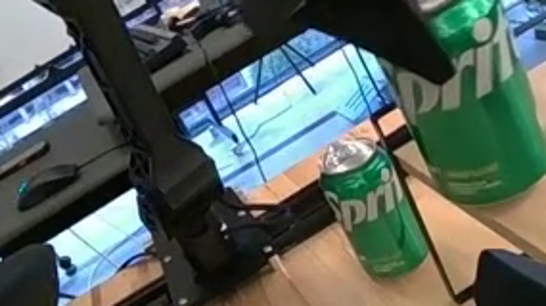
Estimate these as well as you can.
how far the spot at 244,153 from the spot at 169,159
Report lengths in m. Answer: About 2.565m.
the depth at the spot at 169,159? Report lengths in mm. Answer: About 609mm.
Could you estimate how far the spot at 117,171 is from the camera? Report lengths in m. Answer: About 1.014m.
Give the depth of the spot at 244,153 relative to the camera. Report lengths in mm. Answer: About 3174mm.
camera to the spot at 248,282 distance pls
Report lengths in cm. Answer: About 67.4cm.
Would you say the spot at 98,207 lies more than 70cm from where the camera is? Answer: Yes.
